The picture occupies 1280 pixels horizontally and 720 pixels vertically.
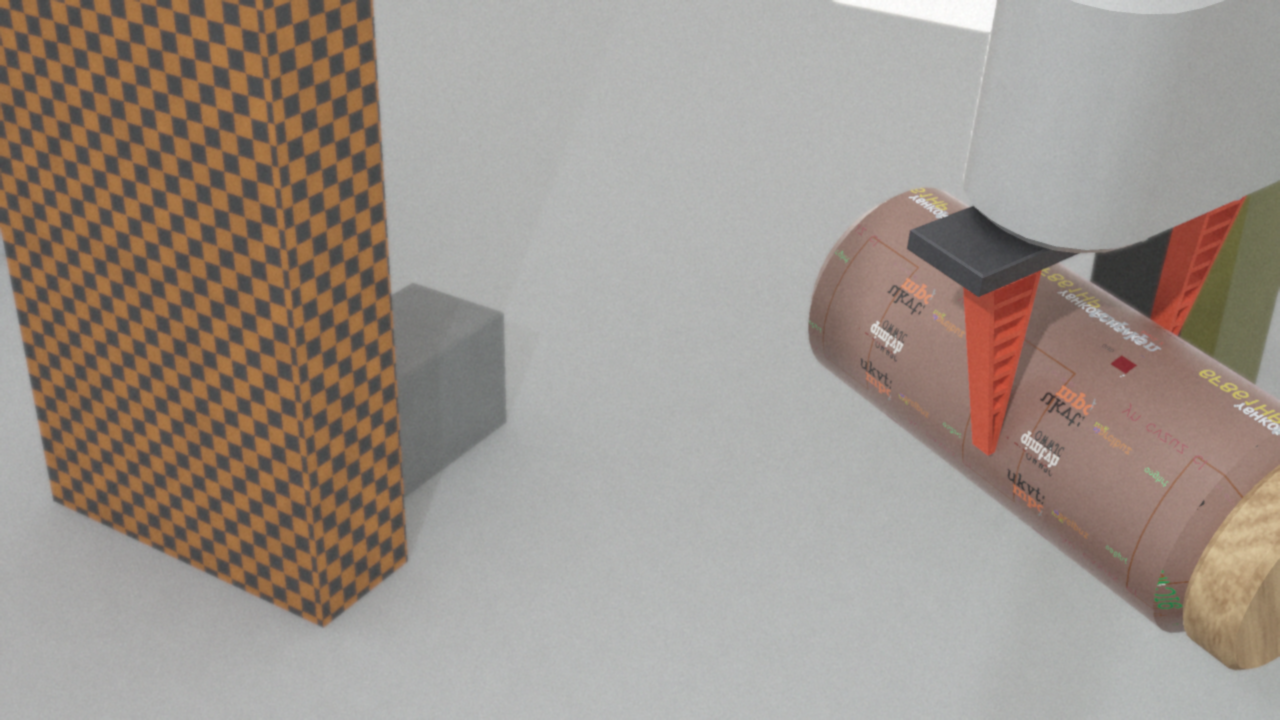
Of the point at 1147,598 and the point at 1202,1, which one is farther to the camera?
the point at 1147,598

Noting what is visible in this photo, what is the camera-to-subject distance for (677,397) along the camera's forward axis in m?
2.650

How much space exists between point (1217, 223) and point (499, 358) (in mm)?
2107

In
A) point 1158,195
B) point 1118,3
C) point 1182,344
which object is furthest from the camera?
point 1182,344

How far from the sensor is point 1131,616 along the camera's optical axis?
2.178m

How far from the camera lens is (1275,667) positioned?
2093 millimetres

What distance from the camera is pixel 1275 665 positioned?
209.6 cm

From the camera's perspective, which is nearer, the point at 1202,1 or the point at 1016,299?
the point at 1202,1

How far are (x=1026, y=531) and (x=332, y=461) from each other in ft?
3.317

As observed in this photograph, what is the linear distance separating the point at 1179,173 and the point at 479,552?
197.4 cm

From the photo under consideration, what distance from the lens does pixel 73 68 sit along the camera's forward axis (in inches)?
75.16

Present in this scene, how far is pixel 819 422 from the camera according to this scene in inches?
102.03

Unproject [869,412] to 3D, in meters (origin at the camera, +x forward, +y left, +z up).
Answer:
(2.622, -0.375, -0.086)

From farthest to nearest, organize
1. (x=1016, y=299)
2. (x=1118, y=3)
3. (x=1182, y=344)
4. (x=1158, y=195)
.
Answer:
(x=1182, y=344) > (x=1016, y=299) > (x=1158, y=195) > (x=1118, y=3)

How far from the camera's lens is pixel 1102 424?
1.274 ft

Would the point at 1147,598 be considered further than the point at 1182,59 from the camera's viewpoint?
Yes

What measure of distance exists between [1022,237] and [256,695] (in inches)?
70.68

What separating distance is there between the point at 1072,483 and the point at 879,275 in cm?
8.1

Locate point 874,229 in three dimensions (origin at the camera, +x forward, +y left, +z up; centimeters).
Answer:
(44.6, -6.5, 3.6)

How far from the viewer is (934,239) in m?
0.360

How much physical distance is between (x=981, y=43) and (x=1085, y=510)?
4044 mm

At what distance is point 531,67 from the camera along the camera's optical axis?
4019mm

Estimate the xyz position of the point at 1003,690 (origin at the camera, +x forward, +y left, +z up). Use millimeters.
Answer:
(2042, -462, -420)
